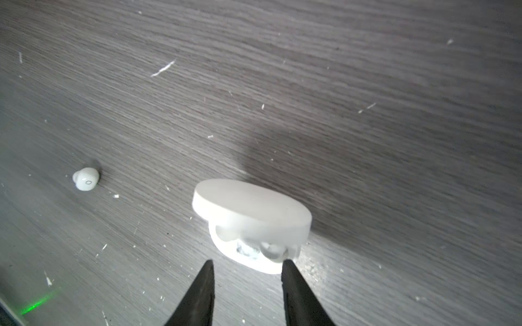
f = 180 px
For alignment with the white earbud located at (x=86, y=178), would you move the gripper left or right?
left
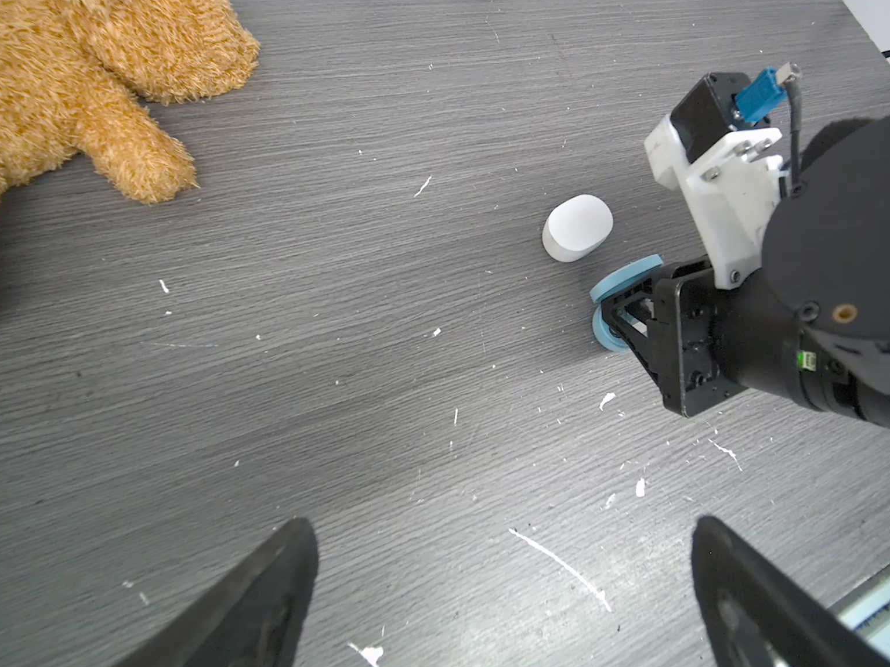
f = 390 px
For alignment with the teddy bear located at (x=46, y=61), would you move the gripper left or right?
left
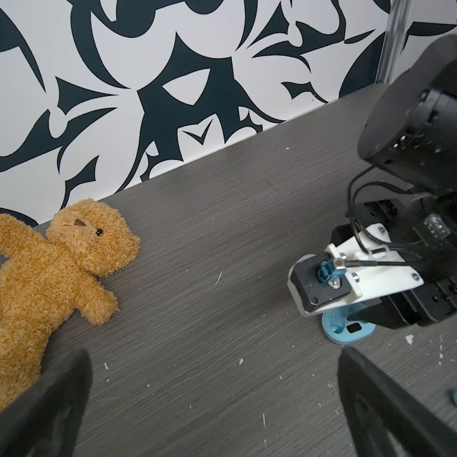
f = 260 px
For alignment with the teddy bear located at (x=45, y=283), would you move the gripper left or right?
left
